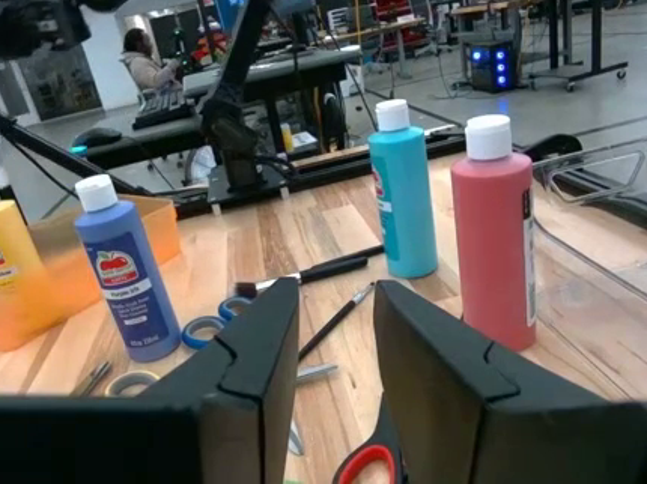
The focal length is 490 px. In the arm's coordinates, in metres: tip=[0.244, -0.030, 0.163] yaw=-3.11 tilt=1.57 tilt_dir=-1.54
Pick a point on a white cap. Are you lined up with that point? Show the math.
White cap: pixel (488, 128)
Going straight down, the gripper lands: below the image
Gap right in the image ~ 0.106 m
Gap up in the image ~ 0.203 m
Image right, in the arm's axes = (cos(yaw), sin(yaw)) = (cos(-3.11), sin(-3.11)) = (-1.000, -0.032)
Image up, in the arm's axes = (-sin(yaw), cos(yaw)) = (0.032, -1.000)
Move = gap right * image right + gap up * image up = 0.106 * (-1.000, -0.032) + 0.203 * (0.032, -1.000) = (-0.100, -0.206) m
New position = tip + move = (0.244, -0.030) + (-0.100, -0.206) = (0.144, -0.236) m
Distance to move = sqrt((-0.100)**2 + (-0.206)**2) = 0.229 m
Lined up (within 0.02 m)? 0.229 >= 0.02, so no
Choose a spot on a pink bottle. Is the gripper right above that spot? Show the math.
Pink bottle: pixel (494, 170)
Going straight down, the gripper lands: below the image
Gap right in the image ~ 0.104 m
Gap up in the image ~ 0.193 m
Image right, in the arm's axes = (cos(yaw), sin(yaw)) = (cos(-3.11), sin(-3.11)) = (-1.000, -0.032)
Image up, in the arm's axes = (-sin(yaw), cos(yaw)) = (0.032, -1.000)
Move = gap right * image right + gap up * image up = 0.104 * (-1.000, -0.032) + 0.193 * (0.032, -1.000) = (-0.098, -0.196) m
New position = tip + move = (0.244, -0.030) + (-0.098, -0.196) = (0.146, -0.226) m
Distance to move = sqrt((-0.098)**2 + (-0.196)**2) = 0.219 m
Lined up (within 0.02 m)? 0.219 >= 0.02, so no
